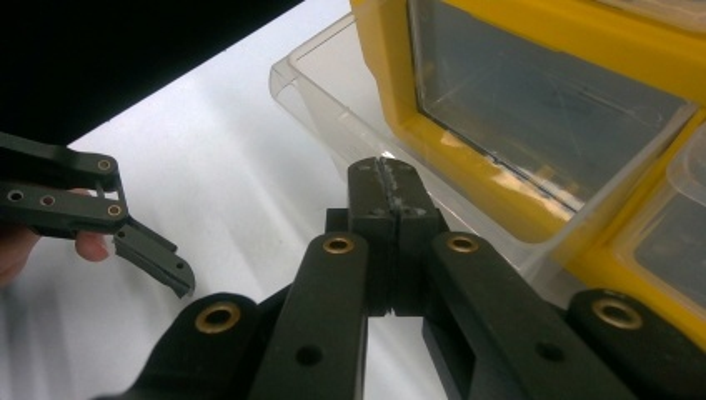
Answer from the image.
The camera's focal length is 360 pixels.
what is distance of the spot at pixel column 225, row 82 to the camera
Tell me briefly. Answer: It's about 32.4 centimetres away.
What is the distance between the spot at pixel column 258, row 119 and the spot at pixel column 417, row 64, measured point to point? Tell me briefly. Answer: Somewhere around 15.2 centimetres.
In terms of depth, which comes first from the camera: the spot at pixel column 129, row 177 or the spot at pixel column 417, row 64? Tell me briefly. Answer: That's the spot at pixel column 417, row 64.
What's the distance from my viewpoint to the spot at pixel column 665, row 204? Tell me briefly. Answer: Somewhere near 11.6 centimetres.
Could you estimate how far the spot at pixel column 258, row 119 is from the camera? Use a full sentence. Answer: The camera is 28.9 centimetres from the spot at pixel column 258, row 119.
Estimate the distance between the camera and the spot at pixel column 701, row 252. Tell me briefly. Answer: 11.9 centimetres.
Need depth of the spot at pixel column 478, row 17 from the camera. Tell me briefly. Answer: It's about 12.6 centimetres away.
